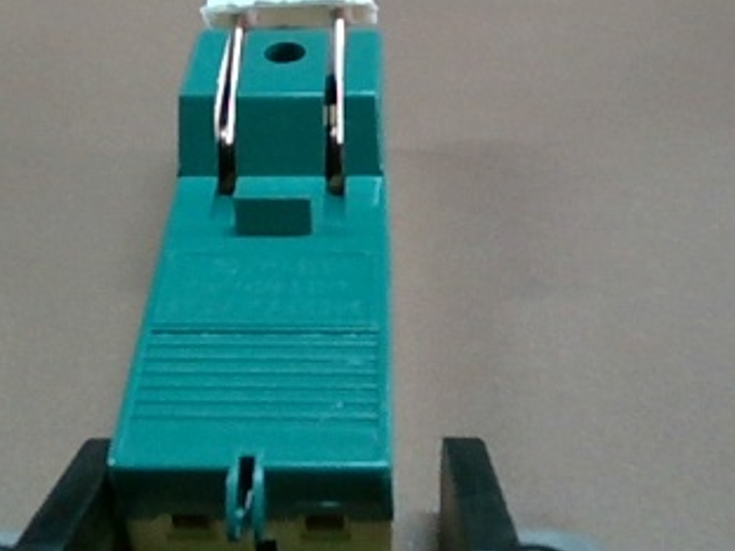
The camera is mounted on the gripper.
Query: Which has the larger depth value, the surface at (689,535) or the surface at (3,74)? Reply in plain English.
Result: The surface at (3,74) is the more distant one.
Query: Pick the nearer of the surface at (691,349) and the surface at (67,90). Reply in plain English.
Result: That's the surface at (691,349).
Query: Along the viewing direction, how far away is the surface at (458,307) in m? Reply in plain English.
Result: 0.20 metres, roughly.
Query: What's the range from the camera to the surface at (243,201) in m? Reply in plain English.
Result: About 0.17 metres from the camera.
